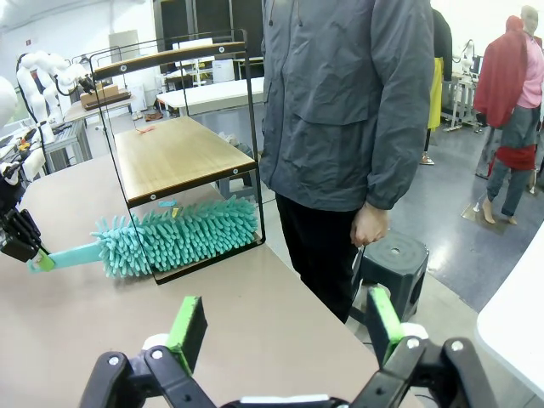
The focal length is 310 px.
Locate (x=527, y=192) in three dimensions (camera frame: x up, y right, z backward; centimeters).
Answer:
(18.2, 234.6, -211.4)

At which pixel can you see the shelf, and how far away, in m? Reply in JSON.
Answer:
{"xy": [173, 152], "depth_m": 0.535}

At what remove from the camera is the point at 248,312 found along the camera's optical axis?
1.401ft

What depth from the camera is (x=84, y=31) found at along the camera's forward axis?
14.490 feet

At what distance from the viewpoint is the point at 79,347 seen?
0.364 metres

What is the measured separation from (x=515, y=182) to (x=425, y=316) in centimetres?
122.4

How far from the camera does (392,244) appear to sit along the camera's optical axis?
1175 mm

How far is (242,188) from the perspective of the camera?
253.8 cm

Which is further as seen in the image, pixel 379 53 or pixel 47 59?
pixel 47 59

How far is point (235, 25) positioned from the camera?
6.963 meters

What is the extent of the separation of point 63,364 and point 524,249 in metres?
2.325

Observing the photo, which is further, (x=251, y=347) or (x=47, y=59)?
(x=47, y=59)

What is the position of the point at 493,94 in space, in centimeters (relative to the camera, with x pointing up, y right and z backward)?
(74.5, 140.1, -147.9)

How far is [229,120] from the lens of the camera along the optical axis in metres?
2.769

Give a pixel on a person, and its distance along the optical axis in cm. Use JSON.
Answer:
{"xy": [348, 110], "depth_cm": 53.5}

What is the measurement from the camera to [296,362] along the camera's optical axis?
35.2cm

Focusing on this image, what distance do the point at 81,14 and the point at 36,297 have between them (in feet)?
20.961

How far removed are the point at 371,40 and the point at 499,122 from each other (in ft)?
5.499

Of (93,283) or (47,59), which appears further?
(47,59)
